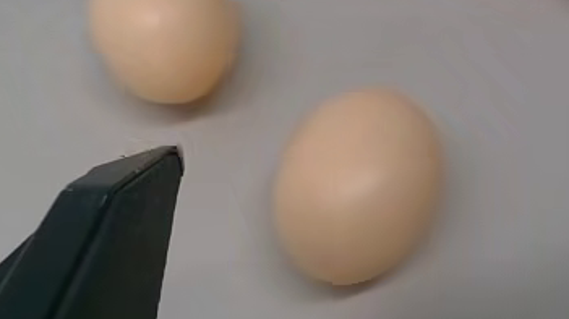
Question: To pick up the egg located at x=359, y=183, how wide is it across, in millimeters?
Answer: approx. 38mm

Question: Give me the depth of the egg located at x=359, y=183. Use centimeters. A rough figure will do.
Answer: approx. 13cm

